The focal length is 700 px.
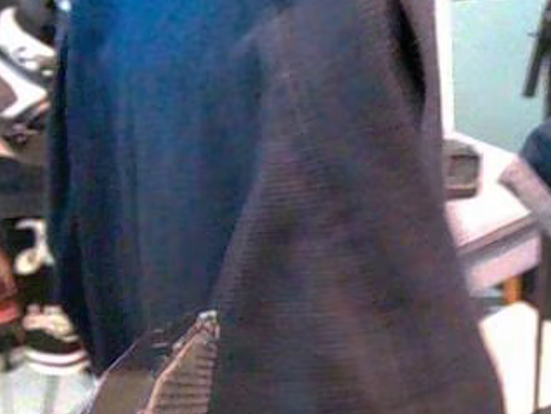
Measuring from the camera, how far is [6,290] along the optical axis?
96.3 centimetres

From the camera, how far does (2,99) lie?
513mm

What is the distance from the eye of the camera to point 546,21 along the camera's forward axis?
0.749 meters

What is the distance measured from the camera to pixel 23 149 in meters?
0.543
